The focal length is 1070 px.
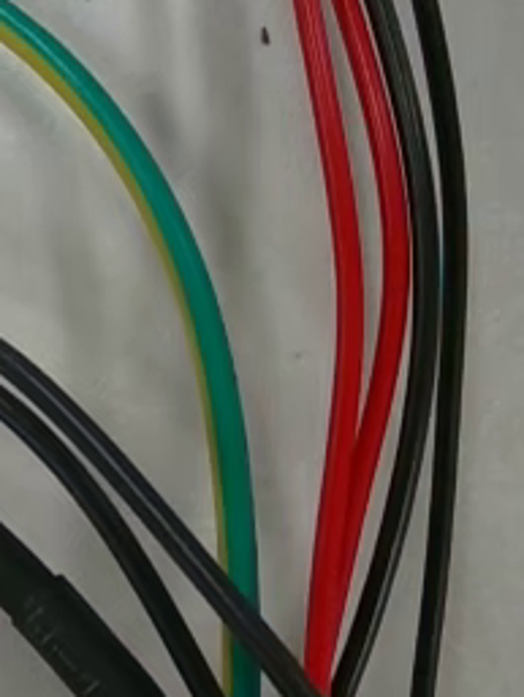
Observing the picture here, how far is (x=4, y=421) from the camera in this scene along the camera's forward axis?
101 mm

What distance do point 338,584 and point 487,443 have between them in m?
0.020

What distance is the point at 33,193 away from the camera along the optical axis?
105 mm

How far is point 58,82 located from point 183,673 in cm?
5.7

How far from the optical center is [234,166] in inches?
4.19

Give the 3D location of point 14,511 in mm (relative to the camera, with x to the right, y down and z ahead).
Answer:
(-24, 16, 102)

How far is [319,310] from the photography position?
10.5 cm

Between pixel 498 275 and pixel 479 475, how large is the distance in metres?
0.019

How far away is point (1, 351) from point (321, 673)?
0.141 ft

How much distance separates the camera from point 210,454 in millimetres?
103

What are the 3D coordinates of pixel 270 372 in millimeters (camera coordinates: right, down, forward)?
(1, 3, 104)

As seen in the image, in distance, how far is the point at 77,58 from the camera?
0.107 metres

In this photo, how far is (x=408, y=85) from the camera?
0.105 m

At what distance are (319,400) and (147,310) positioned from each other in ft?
0.061

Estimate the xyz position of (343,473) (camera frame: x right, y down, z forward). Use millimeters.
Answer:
(8, 12, 102)

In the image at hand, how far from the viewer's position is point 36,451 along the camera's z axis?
9.9 cm

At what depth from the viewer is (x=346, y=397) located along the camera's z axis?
0.104 m
